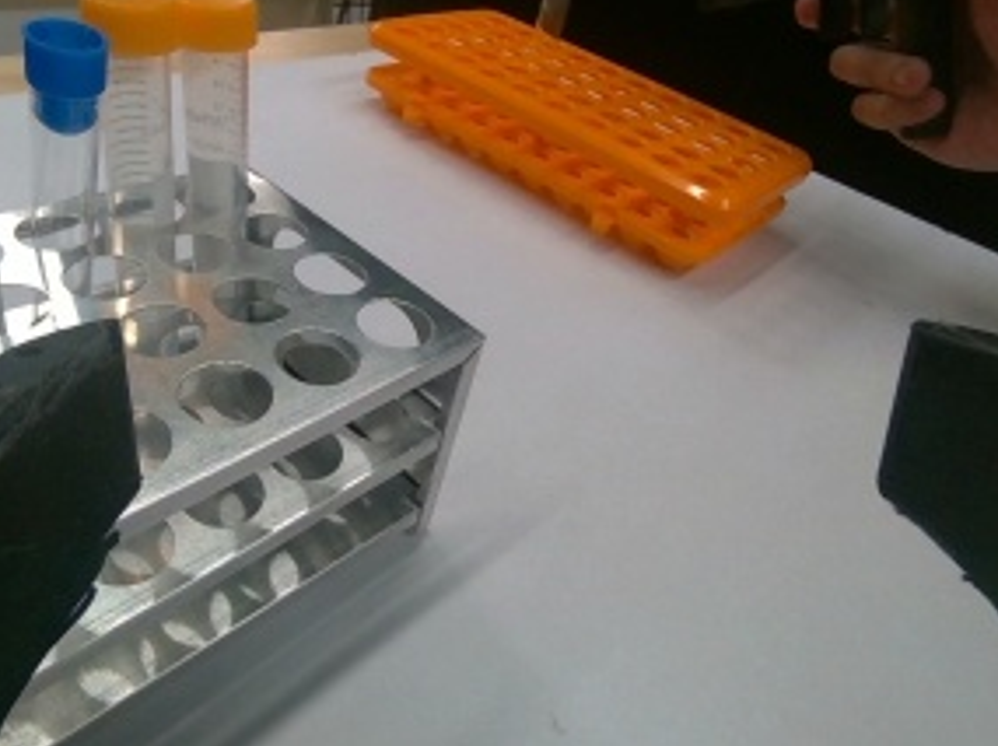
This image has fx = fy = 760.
How wide do my fingers need to spread to hold the matt blue plastic cap @ <64, 43>? [centimeters] Tell me briefly.
Answer:
About 1.6cm.
Please report the distance between the lens and the matt blue plastic cap @ <64, 43>. [centimeters] Tell me briefly.
Answer:
Somewhere near 15.3cm.
Tell me the distance from the viewpoint to the orange rack @ <660, 169>. [centimeters] Tell me briefly.
Answer:
36.3cm.
How much is the distance from the matt blue plastic cap @ <64, 43> to the orange rack @ <660, 169>? [centimeters] Tell me briefly.
Answer:
Roughly 28.0cm.
wondering how long the matt blue plastic cap @ <64, 43> is
[centimeters] Tell me briefly.
Answer:
2.3cm.
